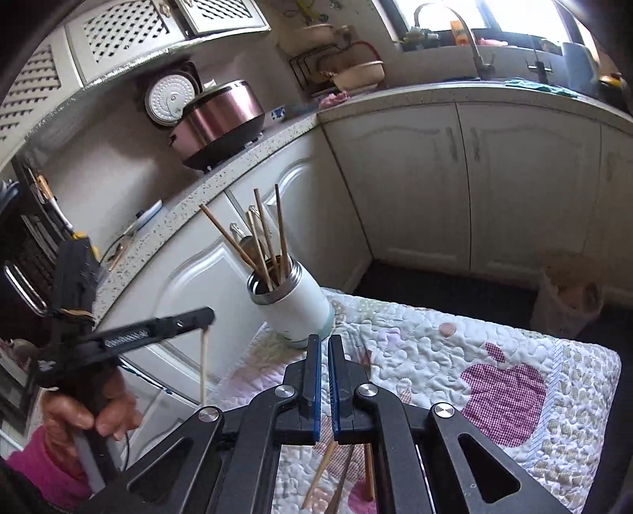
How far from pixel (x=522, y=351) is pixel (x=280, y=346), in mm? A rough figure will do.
379 mm
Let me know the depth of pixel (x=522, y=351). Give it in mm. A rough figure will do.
225 mm
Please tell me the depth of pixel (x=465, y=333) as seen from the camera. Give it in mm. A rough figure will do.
284 mm
